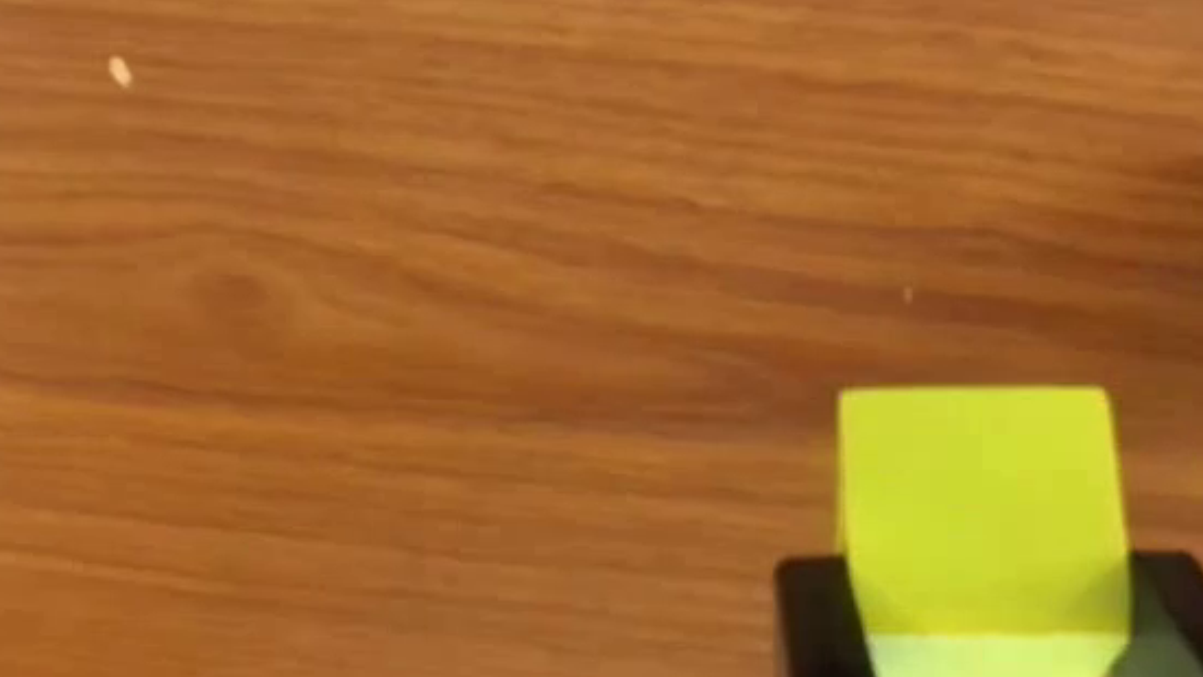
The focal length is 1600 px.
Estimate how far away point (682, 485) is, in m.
0.34
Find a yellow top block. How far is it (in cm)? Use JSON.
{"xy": [974, 468], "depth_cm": 16.5}
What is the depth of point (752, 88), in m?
0.31
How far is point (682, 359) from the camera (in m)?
0.33
